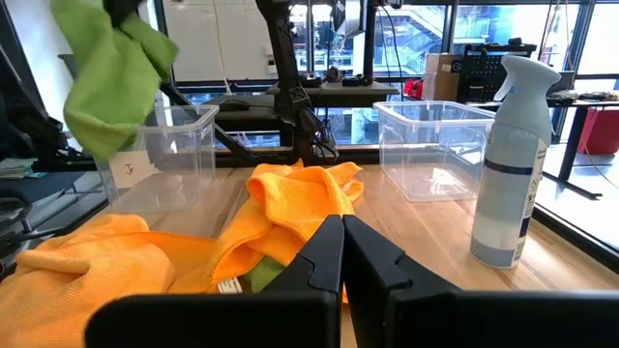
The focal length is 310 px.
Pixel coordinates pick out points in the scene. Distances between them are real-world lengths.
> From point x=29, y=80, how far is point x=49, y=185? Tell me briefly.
That's roughly 116 cm.
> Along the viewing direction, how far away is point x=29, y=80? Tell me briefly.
Depth: 221 cm.
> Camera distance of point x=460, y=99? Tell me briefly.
Close to 238 cm.
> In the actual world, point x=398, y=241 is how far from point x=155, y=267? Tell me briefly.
Somewhere around 31 cm.
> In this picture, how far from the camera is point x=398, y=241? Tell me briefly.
Maybe 45 cm.
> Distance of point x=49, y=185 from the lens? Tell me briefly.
159 cm.
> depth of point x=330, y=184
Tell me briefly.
I'd estimate 37 cm.
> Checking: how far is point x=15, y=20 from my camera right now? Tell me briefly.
212 cm from the camera.
